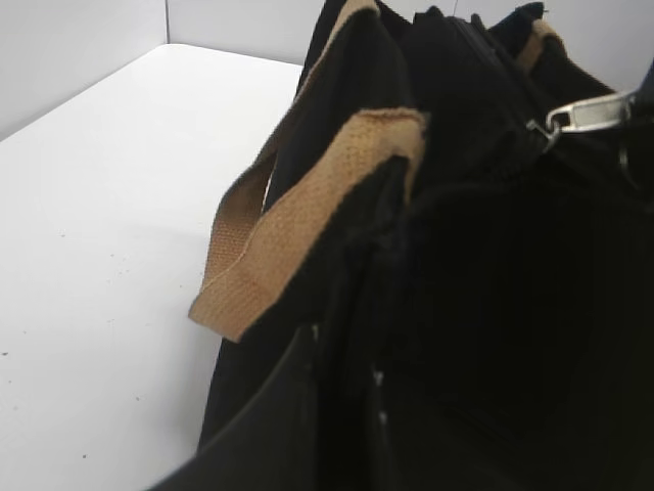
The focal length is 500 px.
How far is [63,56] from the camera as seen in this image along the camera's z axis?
515mm

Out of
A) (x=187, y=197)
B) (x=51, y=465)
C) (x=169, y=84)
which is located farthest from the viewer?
(x=169, y=84)

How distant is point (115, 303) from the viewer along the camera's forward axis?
0.304m

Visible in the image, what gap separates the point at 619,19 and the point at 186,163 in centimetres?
57.9

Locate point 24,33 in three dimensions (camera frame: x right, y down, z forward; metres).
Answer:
(-0.273, -0.176, 0.457)

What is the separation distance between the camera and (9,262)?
12.71 inches

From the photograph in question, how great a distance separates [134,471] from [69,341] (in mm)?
89

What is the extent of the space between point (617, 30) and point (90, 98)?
25.61 inches

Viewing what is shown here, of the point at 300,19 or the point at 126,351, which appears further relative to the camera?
the point at 300,19

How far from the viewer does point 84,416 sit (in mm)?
243

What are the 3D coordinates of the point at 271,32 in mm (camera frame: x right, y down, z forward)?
(-78, -276, 709)

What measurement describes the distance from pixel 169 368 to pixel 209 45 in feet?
1.906

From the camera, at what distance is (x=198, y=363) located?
0.276 m

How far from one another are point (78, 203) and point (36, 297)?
0.339ft

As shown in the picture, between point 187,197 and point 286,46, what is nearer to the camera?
point 187,197

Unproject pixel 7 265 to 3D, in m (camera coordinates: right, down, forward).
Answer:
(-0.201, 0.023, 0.320)

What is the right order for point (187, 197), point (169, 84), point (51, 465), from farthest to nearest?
1. point (169, 84)
2. point (187, 197)
3. point (51, 465)

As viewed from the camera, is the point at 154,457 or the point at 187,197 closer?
the point at 154,457

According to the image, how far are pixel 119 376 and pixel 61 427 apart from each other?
0.034 m

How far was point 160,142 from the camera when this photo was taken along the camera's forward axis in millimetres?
477

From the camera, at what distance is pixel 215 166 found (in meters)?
0.452

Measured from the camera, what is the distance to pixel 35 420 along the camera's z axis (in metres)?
0.238

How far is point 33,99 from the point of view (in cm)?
48.2
